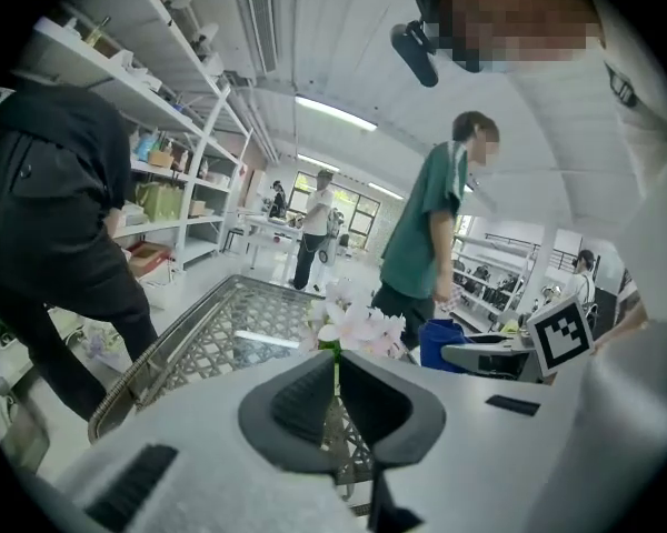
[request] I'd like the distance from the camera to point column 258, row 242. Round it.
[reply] about 167 centimeters
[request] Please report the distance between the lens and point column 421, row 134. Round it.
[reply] about 213 centimeters
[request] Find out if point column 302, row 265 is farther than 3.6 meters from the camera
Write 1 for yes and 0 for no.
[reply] 0
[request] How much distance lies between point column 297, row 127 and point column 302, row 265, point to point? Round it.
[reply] about 349 centimeters
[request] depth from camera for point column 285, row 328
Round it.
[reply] about 43 centimeters
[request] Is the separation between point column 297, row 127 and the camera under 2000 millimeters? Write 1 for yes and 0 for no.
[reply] 0
